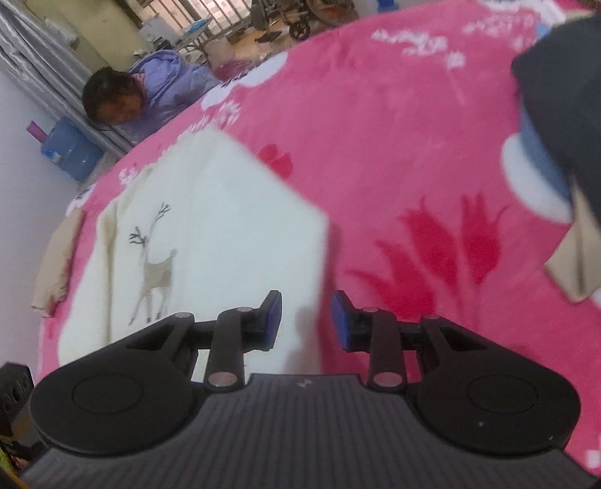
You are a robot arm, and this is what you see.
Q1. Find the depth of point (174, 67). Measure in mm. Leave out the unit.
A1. 757

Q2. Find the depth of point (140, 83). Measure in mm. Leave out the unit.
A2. 732

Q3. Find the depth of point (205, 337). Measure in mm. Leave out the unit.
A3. 86

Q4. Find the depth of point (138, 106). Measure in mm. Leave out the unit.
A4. 729

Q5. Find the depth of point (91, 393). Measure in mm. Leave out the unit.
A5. 43

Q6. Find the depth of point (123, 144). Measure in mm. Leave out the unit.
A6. 1281

